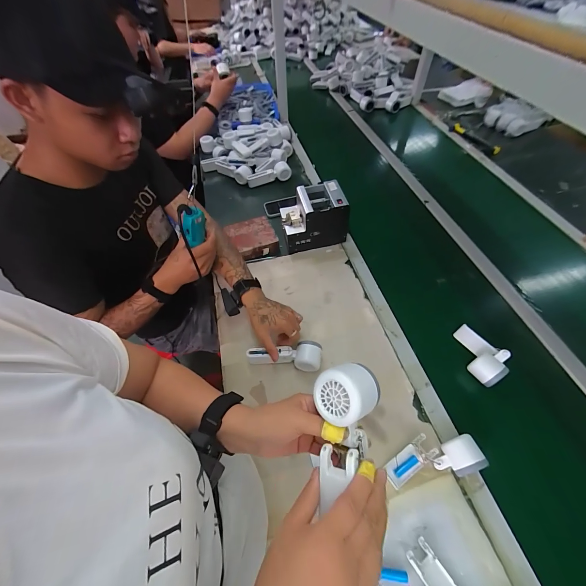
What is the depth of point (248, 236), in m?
0.839
